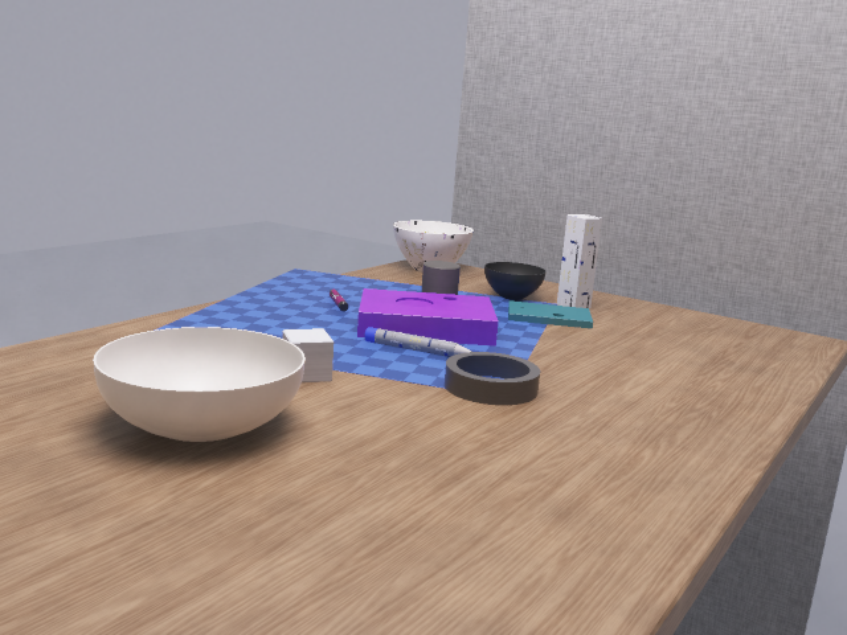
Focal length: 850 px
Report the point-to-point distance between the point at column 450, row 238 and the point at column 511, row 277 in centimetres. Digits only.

16.7

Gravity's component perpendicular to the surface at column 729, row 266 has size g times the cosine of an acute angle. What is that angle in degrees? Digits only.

90

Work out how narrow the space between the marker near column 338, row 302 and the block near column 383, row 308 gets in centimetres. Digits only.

1.8

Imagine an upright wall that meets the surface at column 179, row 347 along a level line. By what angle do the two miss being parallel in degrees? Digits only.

13

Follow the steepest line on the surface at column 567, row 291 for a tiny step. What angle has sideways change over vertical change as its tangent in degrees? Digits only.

0

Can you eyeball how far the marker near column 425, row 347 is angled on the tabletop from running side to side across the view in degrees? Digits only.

21

